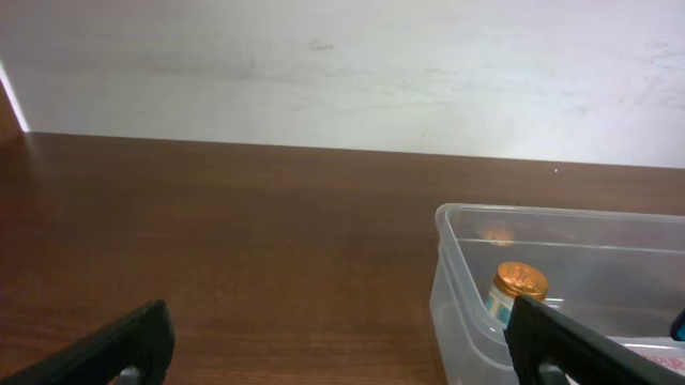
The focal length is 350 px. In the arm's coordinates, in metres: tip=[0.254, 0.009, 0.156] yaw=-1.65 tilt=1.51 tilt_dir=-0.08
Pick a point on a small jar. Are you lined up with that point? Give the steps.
Small jar: pixel (519, 279)
Spot straight below the gripper: below the image
Error right in the image: about 0.152 m
Error up in the image: about 0.147 m
Image right, in the arm's axes = (cos(yaw), sin(yaw)) = (cos(-1.65), sin(-1.65)) = (-0.079, -0.997)
Image up, in the arm's axes = (-sin(yaw), cos(yaw)) = (0.997, -0.079)
Move = error right * image right + error up * image up = 0.152 * (-0.079, -0.997) + 0.147 * (0.997, -0.079) = (0.135, -0.163) m
New position = tip + move = (0.254, 0.009) + (0.135, -0.163) = (0.389, -0.154) m
Length of the move = sqrt(0.135^2 + (-0.163)^2) = 0.212 m
Lined up (within 0.02 m)? 0.212 >= 0.02, so no
